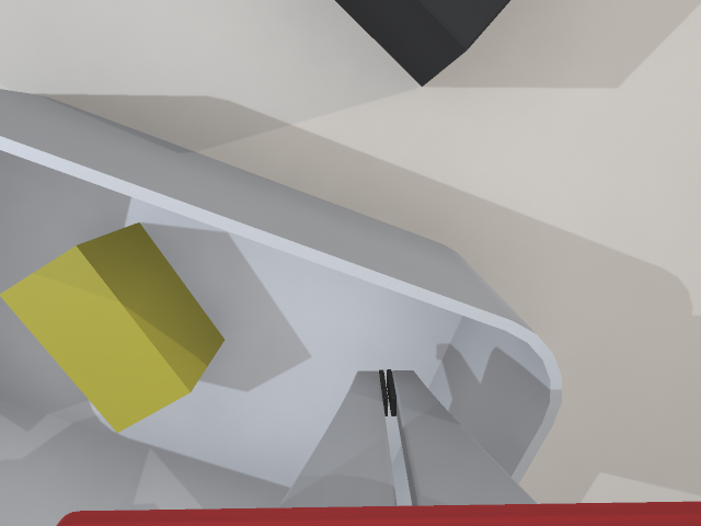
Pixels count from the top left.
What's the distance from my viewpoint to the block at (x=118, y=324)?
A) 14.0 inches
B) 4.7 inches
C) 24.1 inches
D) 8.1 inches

B

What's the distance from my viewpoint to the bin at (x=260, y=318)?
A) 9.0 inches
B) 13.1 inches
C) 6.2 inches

C

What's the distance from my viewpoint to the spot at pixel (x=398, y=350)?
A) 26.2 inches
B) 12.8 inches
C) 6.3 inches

C

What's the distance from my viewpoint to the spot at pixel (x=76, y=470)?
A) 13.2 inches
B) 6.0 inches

B

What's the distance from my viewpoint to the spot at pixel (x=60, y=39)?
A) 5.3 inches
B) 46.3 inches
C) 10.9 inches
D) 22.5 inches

A

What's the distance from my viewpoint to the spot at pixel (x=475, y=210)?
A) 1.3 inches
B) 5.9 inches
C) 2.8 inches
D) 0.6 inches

B

